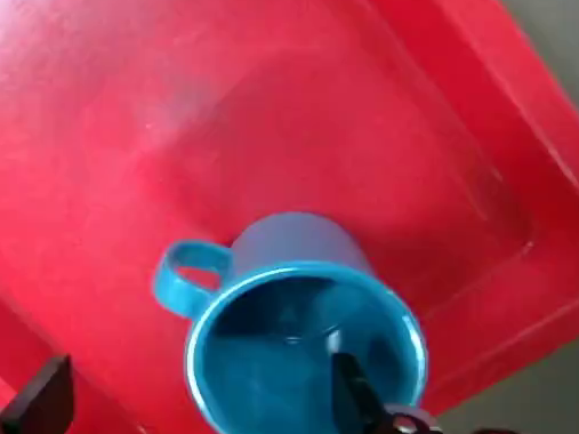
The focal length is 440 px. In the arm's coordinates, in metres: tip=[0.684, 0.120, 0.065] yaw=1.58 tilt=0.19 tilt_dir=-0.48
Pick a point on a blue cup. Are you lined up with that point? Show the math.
Blue cup: pixel (300, 298)
Spot straight below the gripper: (205, 358)
Offset right in the image ≈ 0.036 m
Offset up in the image ≈ -0.003 m
Image right, in the arm's axes = (cos(yaw), sin(yaw)) = (cos(1.58), sin(1.58)) = (-0.009, 1.000)
Image up, in the arm's axes = (-sin(yaw), cos(yaw)) = (-1.000, -0.009)
Move = offset right × image right + offset up × image up = 0.036 × (-0.009, 1.000) + (-0.003) × (-1.000, -0.009) = (0.003, 0.036) m
Target = tip + move = (0.684, 0.120) + (0.003, 0.036) = (0.687, 0.156) m
Distance to move = √(0.003² + 0.036²) = 0.036 m
Lined up (within 0.02 m)? 0.036 ≥ 0.02, so no
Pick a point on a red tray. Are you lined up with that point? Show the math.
Red tray: pixel (89, 98)
Spot straight below the gripper: (205, 358)
Offset right in the image ≈ -0.056 m
Offset up in the image ≈ 0.087 m
Image right, in the arm's axes = (cos(yaw), sin(yaw)) = (cos(1.58), sin(1.58)) = (-0.009, 1.000)
Image up, in the arm's axes = (-sin(yaw), cos(yaw)) = (-1.000, -0.009)
Move = offset right × image right + offset up × image up = -0.056 × (-0.009, 1.000) + 0.087 × (-1.000, -0.009) = (-0.086, -0.057) m
Target = tip + move = (0.684, 0.120) + (-0.086, -0.057) = (0.598, 0.063) m
Distance to move = √((-0.086)² + (-0.057)²) = 0.103 m
Lined up (within 0.02 m)? 0.103 ≥ 0.02, so no
